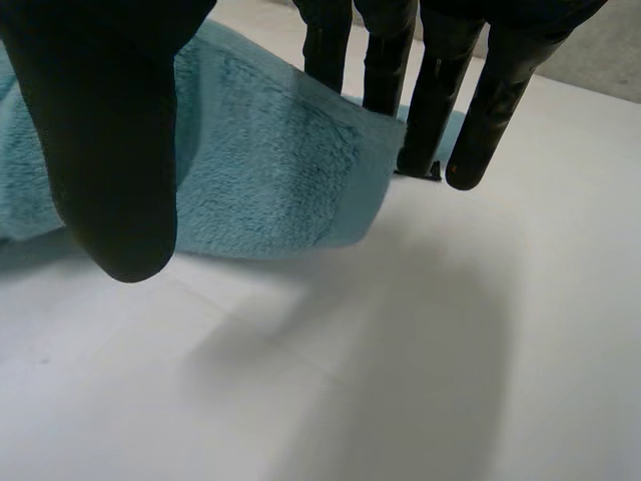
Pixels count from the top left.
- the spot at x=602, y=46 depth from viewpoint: 0.48 meters
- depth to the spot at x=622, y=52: 0.47 meters
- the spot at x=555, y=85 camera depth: 0.51 meters
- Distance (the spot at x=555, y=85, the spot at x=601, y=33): 0.07 meters
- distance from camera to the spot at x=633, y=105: 0.47 meters
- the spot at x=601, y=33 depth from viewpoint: 0.47 meters
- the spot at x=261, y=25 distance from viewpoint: 0.59 meters
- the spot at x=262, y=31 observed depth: 0.58 meters
